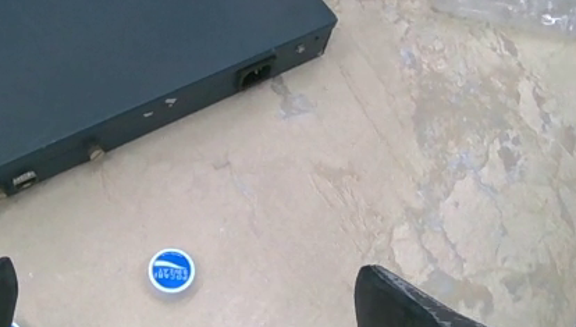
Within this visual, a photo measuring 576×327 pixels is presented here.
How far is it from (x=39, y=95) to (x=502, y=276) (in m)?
0.337

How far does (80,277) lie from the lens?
367mm

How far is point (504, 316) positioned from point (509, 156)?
0.422ft

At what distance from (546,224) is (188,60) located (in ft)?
0.934

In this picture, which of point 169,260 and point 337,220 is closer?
point 169,260

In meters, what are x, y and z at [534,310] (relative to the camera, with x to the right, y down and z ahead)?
(0.165, 0.100, 0.426)

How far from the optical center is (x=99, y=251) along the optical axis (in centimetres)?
37.7

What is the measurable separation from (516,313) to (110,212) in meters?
0.281

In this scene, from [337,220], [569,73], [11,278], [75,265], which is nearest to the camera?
[11,278]

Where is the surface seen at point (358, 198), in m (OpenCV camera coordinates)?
(0.048, 0.025, 0.439)

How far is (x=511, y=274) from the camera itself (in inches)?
17.14

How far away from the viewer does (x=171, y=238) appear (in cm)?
39.3

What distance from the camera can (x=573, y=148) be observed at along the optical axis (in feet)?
1.646

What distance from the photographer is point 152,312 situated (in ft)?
1.204

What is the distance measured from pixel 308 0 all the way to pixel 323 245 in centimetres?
18.4

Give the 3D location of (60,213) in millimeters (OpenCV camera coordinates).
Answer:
(-151, 33, 384)

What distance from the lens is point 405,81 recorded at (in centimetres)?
50.0

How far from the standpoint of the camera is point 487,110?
50.2 centimetres

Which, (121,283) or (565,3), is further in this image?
(565,3)

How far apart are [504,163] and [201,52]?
246mm

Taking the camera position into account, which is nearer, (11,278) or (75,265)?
(11,278)

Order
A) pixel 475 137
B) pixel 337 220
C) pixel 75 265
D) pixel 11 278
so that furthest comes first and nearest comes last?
pixel 475 137 → pixel 337 220 → pixel 75 265 → pixel 11 278

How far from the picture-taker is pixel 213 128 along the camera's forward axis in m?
0.440
